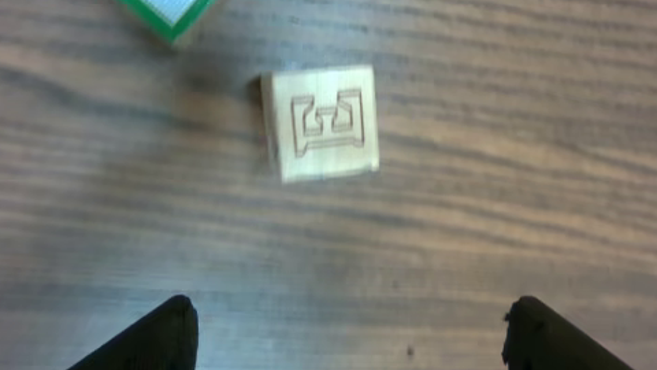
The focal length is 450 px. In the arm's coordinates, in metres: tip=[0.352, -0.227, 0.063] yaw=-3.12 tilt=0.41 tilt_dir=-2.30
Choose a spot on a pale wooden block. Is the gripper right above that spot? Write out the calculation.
Pale wooden block: at (320, 102)
Where the gripper would land: (291, 227)
Error right in the picture ~ 0.004 m
Error up in the picture ~ 0.046 m
Picture right, in the arm's axes = (cos(yaw), sin(yaw)) = (cos(-3.12), sin(-3.12)) = (-1.000, -0.022)
Picture up, in the arm's axes = (-sin(yaw), cos(yaw)) = (0.022, -1.000)
Move = error right * picture right + error up * picture up = 0.004 * (-1.000, -0.022) + 0.046 * (0.022, -1.000) = (-0.003, -0.046) m
Goal = tip + move = (0.352, -0.227) + (-0.003, -0.046) = (0.349, -0.273) m
Length of the move = sqrt((-0.003)**2 + (-0.046)**2) = 0.046 m
Lined up (within 0.02 m)? 0.046 >= 0.02, so no
